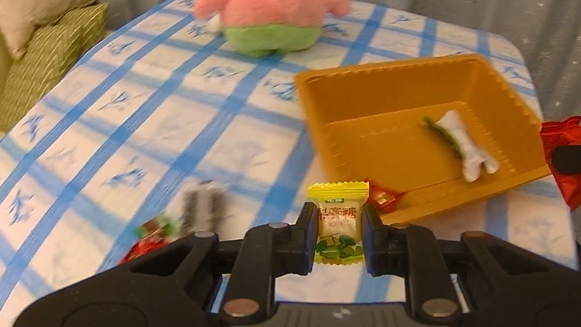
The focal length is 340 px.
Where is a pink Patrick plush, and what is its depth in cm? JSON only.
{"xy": [270, 5], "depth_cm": 44.8}
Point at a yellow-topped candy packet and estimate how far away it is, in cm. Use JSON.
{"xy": [341, 202], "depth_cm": 15.2}
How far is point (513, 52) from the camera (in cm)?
64.7
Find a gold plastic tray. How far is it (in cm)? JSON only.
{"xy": [366, 112], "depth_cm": 43.7}
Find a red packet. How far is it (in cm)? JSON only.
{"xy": [575, 188], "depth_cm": 18.7}
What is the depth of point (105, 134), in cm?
37.5
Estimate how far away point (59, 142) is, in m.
0.351
